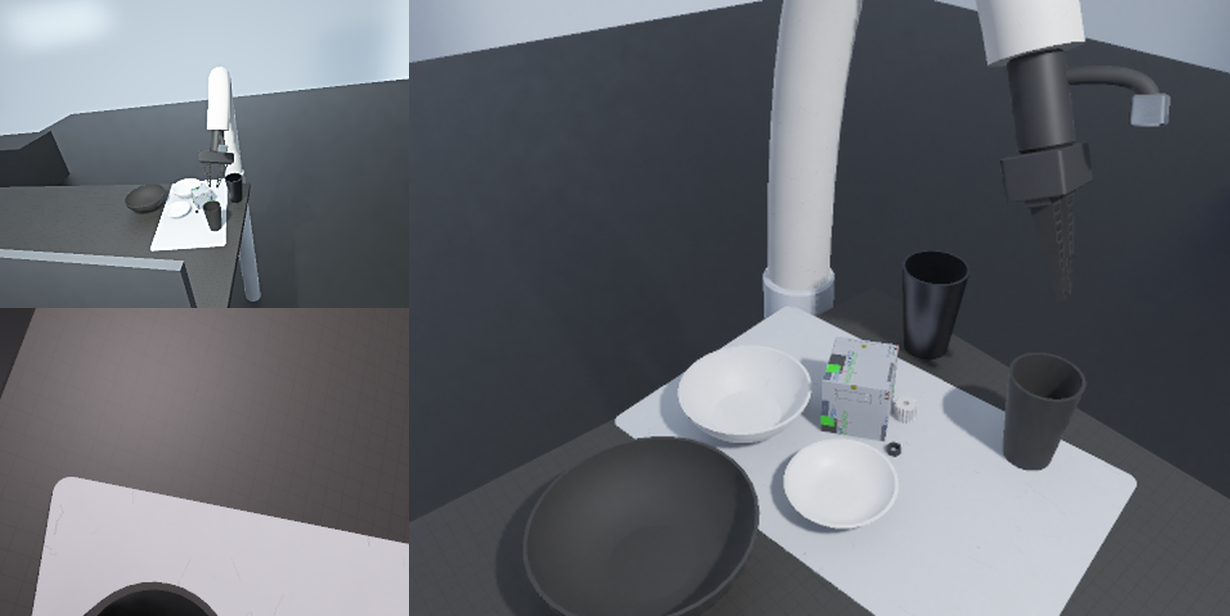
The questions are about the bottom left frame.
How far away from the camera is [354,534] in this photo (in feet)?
1.24

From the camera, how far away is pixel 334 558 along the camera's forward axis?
1.199 feet

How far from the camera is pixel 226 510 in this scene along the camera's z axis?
1.133 feet

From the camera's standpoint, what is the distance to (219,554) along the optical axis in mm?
336
